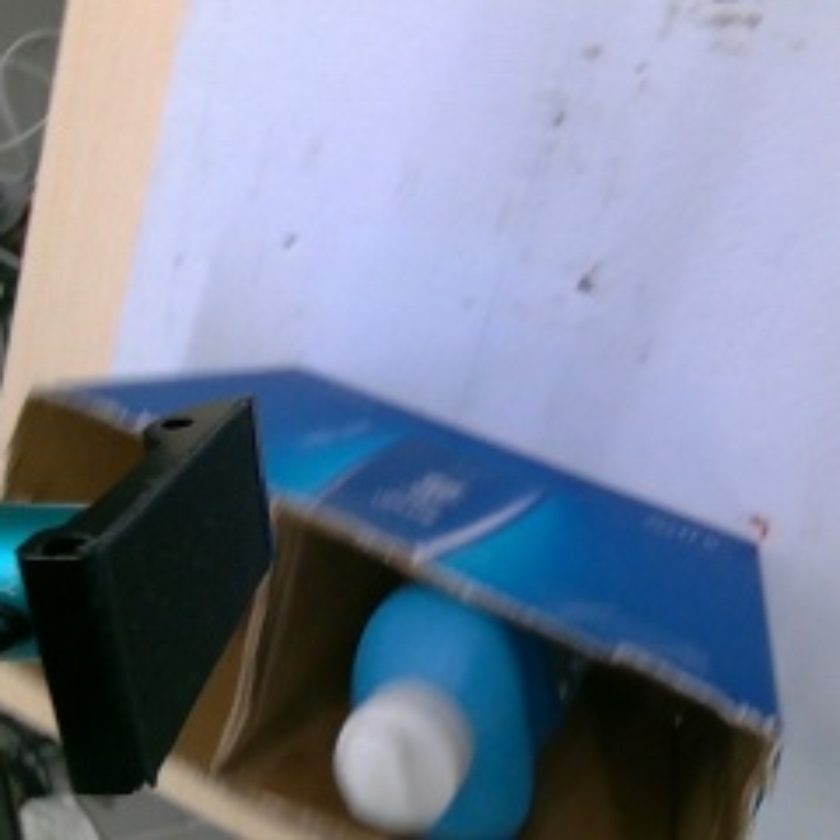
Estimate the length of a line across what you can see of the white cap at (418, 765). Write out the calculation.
Physical size ~ 3.2 cm
Edge pixels: (343, 728), (459, 786)
Size in the image = sqrt((459 - 343)**2 + (786 - 728)**2) = 130 px
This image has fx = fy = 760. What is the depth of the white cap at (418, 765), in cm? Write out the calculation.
Depth = focal length * physical size / size in the image = 760 * 3.2 / 130 = 18.7 cm
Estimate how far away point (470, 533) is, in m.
0.243
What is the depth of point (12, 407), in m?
0.479
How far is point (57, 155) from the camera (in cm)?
44.4
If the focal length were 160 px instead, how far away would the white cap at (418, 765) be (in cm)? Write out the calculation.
Depth = focal length * physical size / size in the image = 160 * 3.2 / 130 = 3.9 cm
